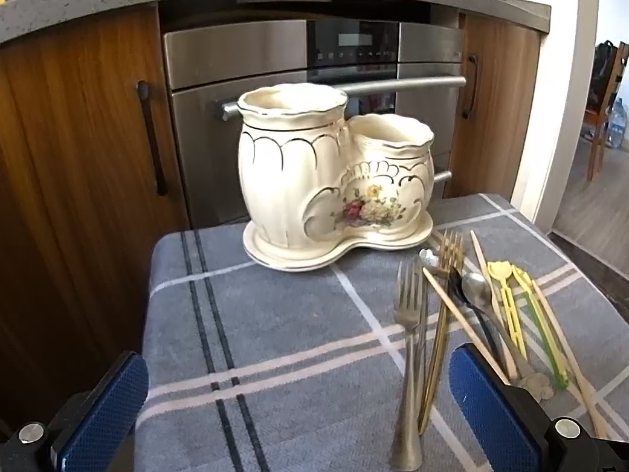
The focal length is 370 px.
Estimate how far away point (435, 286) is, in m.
0.301
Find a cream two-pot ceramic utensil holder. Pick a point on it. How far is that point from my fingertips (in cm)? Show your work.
Where the fingertips would meet: at (298, 345), depth ~ 13.1 cm
Cream two-pot ceramic utensil holder: at (327, 185), depth ~ 27.2 cm
Ahead = object depth - fingertip depth = 27.2 - 13.1 = 14.1 cm
Right of the fingertips ~ 2.1 cm
Down from the fingertips ~ -8.1 cm
Total distance = sqrt(ahead**2 + right**2 + down**2) = sqrt(14.1**2 + 2.1**2 + (-8.1)**2) = 16.4 cm
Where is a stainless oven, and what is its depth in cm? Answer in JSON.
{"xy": [394, 68], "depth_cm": 57.5}
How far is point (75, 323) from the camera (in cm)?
47.7
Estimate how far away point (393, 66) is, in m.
0.572
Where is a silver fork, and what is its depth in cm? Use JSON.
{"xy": [407, 450], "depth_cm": 19.6}
